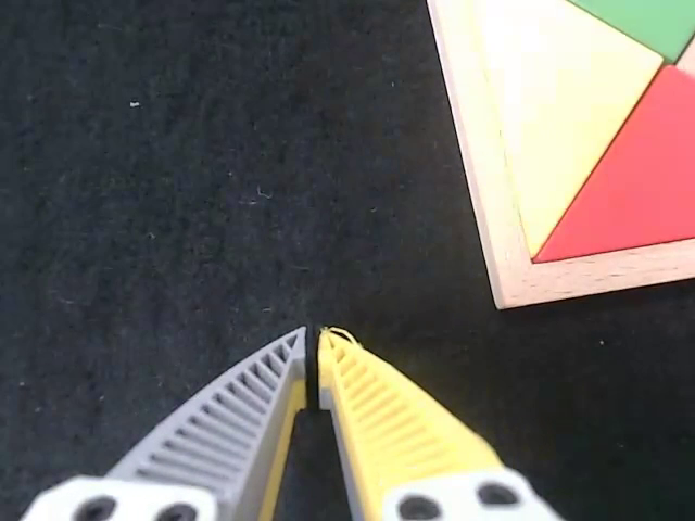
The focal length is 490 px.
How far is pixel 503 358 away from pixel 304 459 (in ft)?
0.198

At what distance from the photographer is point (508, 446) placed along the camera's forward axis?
0.435ft

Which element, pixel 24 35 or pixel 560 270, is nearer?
pixel 560 270

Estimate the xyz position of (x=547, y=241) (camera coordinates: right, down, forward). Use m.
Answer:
(0.057, -0.003, 0.133)

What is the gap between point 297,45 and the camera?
14.9 cm

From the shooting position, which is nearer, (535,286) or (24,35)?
(535,286)

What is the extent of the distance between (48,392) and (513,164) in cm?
14.4

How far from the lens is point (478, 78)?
13.9cm

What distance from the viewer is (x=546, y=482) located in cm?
13.1

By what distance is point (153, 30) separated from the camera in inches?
5.95

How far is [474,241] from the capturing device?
0.139m

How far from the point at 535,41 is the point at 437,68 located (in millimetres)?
28

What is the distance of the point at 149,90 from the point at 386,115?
7.1 centimetres

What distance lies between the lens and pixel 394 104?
145 mm

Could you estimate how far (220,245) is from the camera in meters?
0.142

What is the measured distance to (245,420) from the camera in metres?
0.092

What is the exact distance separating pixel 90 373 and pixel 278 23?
0.381 feet

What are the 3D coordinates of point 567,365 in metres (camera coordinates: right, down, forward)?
(0.062, 0.030, 0.134)

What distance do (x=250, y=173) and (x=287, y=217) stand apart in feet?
0.057

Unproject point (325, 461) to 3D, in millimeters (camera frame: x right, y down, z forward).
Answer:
(-3, 56, 133)
